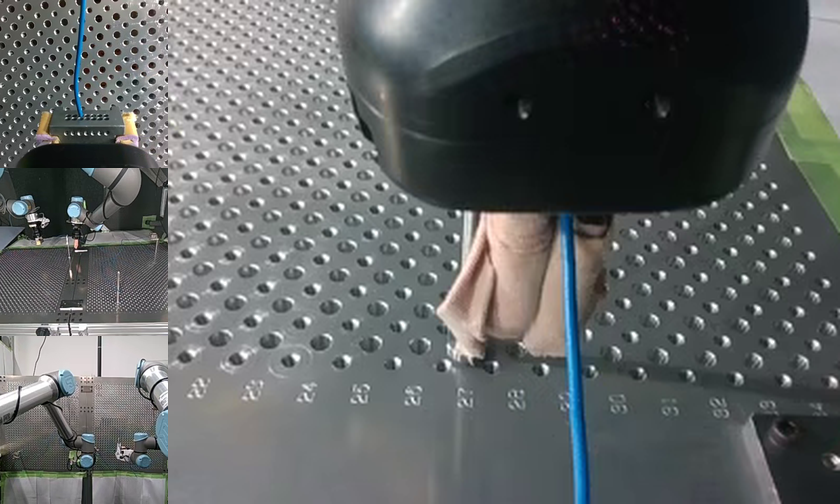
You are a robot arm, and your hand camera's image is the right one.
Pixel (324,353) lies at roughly 0.26 meters from the camera.
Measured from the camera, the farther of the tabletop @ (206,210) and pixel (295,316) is the tabletop @ (206,210).
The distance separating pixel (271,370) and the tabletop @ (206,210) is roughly 0.11 meters.
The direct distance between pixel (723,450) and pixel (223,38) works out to 0.44 meters.
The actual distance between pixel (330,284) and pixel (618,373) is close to 0.13 meters.
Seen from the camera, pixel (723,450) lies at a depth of 0.24 meters.
